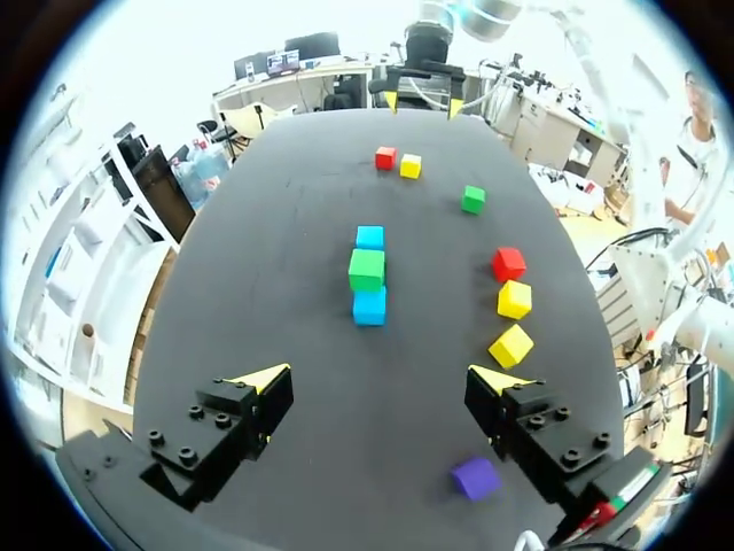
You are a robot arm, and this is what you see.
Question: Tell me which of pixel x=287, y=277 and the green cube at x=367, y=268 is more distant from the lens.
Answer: pixel x=287, y=277

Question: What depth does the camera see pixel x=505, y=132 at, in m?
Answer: around 1.994 m

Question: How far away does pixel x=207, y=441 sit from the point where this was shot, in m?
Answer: around 0.043 m

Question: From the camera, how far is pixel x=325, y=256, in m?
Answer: around 0.298 m

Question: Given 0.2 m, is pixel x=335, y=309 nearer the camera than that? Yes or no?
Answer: no

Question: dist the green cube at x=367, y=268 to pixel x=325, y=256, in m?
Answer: around 0.102 m

